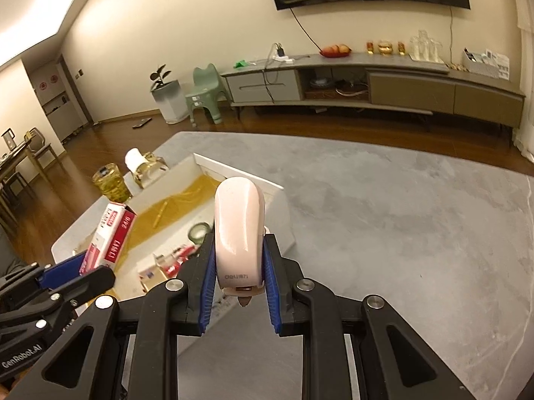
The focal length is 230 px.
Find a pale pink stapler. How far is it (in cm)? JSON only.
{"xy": [239, 227], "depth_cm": 10.9}
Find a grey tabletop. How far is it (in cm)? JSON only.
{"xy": [410, 227], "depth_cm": 30.7}
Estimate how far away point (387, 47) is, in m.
1.161
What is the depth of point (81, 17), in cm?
256.0
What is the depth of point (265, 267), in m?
0.103
